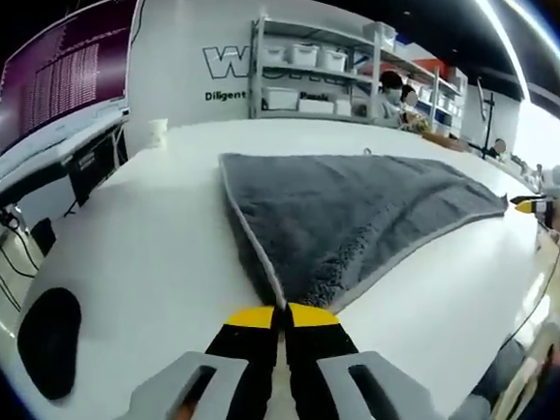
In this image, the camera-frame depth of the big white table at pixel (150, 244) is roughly 17.8 centimeters.
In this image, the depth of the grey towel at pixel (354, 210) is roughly 22.9 centimeters.
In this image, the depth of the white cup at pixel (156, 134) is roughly 52.1 centimeters.
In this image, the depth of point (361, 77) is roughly 201.4 centimeters.
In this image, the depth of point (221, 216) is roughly 22.8 centimeters.
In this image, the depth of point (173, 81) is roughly 194.6 centimeters.
